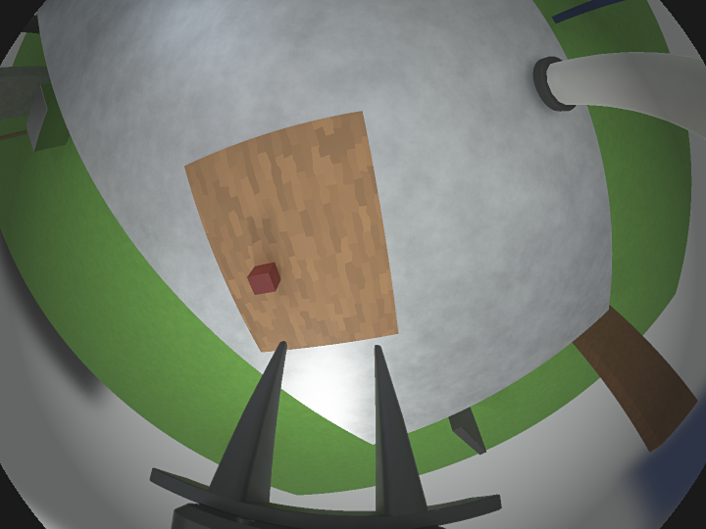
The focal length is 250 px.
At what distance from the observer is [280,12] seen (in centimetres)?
19.8

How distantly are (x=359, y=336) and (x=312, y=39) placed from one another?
44.9 centimetres

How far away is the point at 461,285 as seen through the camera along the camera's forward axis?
37.8 centimetres

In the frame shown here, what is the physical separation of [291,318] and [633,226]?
9.626ft

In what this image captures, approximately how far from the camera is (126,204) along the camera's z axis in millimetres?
299

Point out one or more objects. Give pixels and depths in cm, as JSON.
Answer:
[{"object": "block", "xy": [264, 278], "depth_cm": 32.6}]

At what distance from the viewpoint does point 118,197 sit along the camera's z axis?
0.292 metres

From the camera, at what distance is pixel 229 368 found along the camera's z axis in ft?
5.902

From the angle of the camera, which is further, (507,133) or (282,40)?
(507,133)

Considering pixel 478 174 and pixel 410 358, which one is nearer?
pixel 478 174

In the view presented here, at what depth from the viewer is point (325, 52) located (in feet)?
0.756

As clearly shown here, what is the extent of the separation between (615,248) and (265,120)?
2712 millimetres

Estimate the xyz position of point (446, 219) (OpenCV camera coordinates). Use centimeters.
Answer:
(13.0, -6.2, 33.0)

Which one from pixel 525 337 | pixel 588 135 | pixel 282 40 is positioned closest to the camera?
pixel 282 40

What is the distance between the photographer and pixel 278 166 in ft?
0.963

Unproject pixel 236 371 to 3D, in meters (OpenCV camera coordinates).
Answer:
(-0.965, 0.892, 1.812)

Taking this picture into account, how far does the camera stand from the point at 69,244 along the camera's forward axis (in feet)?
4.101

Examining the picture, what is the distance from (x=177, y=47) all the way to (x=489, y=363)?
32.03 inches
